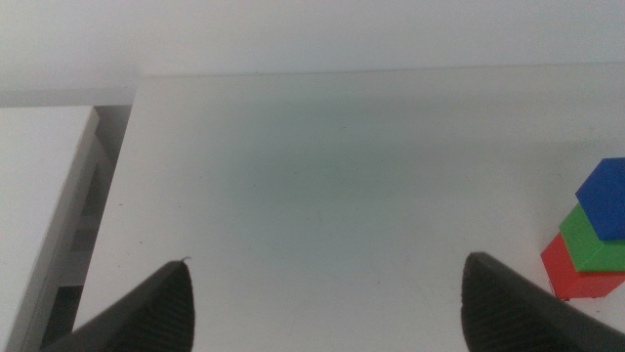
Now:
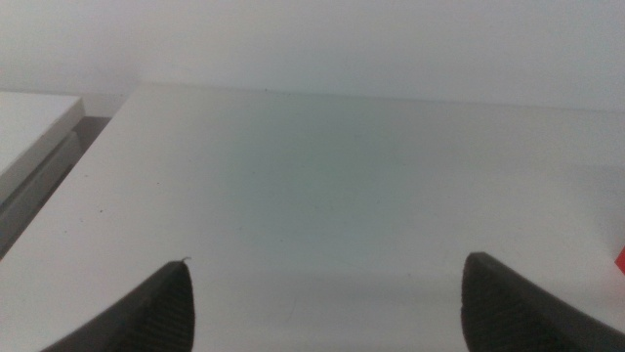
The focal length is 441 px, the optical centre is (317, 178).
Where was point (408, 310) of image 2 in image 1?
[376, 314]
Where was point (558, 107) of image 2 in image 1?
[534, 63]
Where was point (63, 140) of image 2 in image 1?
[89, 154]
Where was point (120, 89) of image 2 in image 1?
[123, 81]
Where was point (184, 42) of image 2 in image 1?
[174, 39]
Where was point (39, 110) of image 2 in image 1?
[61, 128]
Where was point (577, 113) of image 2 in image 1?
[551, 70]
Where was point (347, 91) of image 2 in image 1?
[332, 66]
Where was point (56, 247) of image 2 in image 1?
[116, 281]
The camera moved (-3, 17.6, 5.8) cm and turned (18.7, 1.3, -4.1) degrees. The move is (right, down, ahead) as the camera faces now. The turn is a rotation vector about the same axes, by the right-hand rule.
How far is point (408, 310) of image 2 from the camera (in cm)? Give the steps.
In image 1: (376, 314)
Lens distortion: small
Corrected for the turn = (376, 314) rotated by (-18.7, -1.3, 4.1) degrees = (358, 500)
Disparity in y = 500 - 310 = 190 px
Pixels from centre = 500 - 178 = 322 px
Depth = (focal length * move down - pixels from centre * move ahead) / disparity = (441 * 17.6 - 322 * 5.8) / 190 = (7761.6 - 1867.6) / 190 = 5894 / 190 = 31.0 cm
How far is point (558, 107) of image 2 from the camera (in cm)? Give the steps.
In image 1: (534, 63)
Lens distortion: small
Corrected for the turn = (534, 63) rotated by (-18.7, -1.3, 4.1) degrees = (519, 225)
Disparity in y = 225 - 107 = 118 px
Pixels from centre = 225 - 178 = 47 px
Depth = (focal length * move down - pixels from centre * move ahead) / disparity = (441 * 17.6 - 47 * 5.8) / 118 = (7761.6 - 272.6) / 118 = 7489 / 118 = 63.5 cm
